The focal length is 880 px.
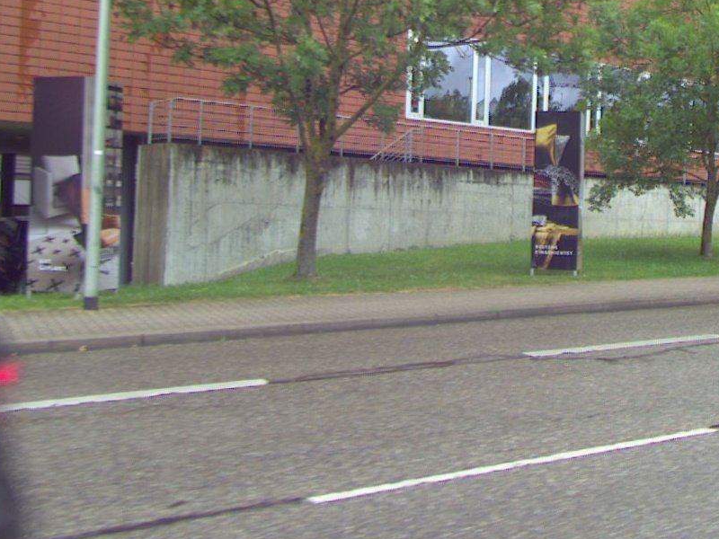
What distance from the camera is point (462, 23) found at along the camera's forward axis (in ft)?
42.1

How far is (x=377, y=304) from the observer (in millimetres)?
12543

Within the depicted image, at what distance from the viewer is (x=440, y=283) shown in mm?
14916

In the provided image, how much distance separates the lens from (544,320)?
1189cm

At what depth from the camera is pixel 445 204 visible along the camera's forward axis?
2411cm

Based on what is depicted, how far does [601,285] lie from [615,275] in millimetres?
1478

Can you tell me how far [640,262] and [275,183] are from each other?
8.65 metres

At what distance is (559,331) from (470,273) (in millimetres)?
5251

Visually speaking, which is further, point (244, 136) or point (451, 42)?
point (244, 136)

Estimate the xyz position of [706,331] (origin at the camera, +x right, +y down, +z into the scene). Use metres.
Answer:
(4.23, 0.72, 10.61)

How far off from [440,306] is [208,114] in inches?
454

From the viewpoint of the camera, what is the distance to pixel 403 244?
857 inches

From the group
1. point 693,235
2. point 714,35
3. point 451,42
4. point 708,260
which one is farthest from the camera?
point 693,235

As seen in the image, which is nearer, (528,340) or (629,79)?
(528,340)

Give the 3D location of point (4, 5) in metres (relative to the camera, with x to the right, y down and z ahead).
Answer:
(-7.71, -5.52, 19.36)

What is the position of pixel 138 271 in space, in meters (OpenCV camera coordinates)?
(-0.51, 0.00, 2.11)

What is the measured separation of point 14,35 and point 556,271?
12.7 metres

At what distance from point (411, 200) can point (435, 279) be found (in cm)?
859

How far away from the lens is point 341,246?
22.1 metres

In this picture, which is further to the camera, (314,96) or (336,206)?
(336,206)

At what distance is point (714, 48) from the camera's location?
17148 millimetres

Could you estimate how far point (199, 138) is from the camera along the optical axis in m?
24.7

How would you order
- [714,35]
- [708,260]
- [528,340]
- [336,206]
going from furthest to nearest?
[336,206] → [708,260] → [714,35] → [528,340]
